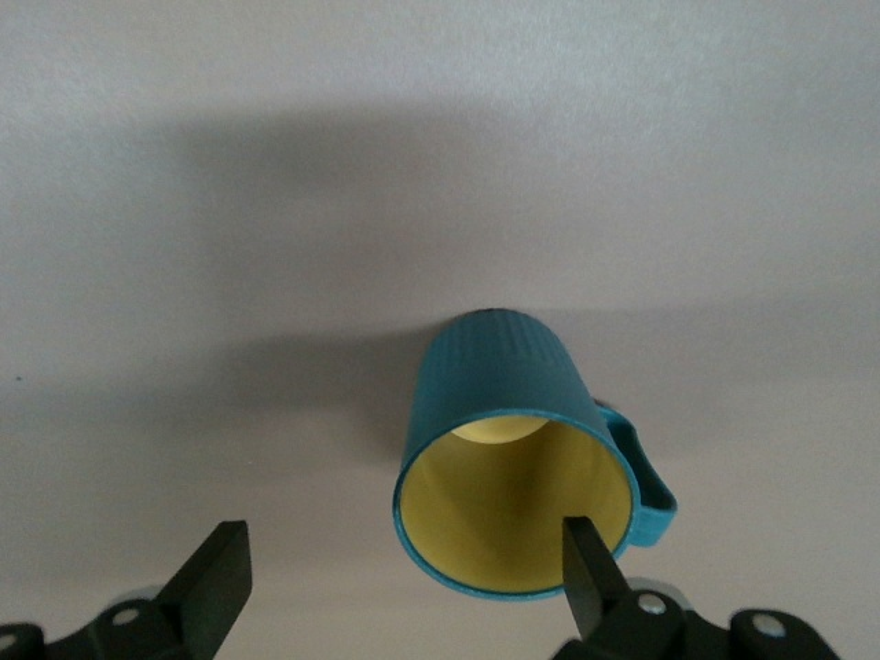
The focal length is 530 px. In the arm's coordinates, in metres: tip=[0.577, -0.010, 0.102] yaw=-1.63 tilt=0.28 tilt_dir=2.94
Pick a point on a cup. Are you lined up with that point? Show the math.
Cup: pixel (516, 469)
Spot straight below the gripper: (413, 484)
Offset right in the image ≈ 0.044 m
Offset up in the image ≈ -0.045 m, ignoring height (the point only appears above the landing spot because of the viewpoint)
Image right, in the arm's axes = (cos(yaw), sin(yaw)) = (cos(-1.63), sin(-1.63)) = (-0.059, -0.998)
Image up, in the arm's axes = (-sin(yaw), cos(yaw)) = (0.998, -0.059)
Move = offset right × image right + offset up × image up = 0.044 × (-0.059, -0.998) + (-0.045) × (0.998, -0.059) = (-0.048, -0.041) m
Target = tip + move = (0.577, -0.010) + (-0.048, -0.041) = (0.529, -0.051) m
Distance to move = √((-0.048)² + (-0.041)²) = 0.063 m
Lined up (within 0.02 m)? 0.063 ≥ 0.02, so no
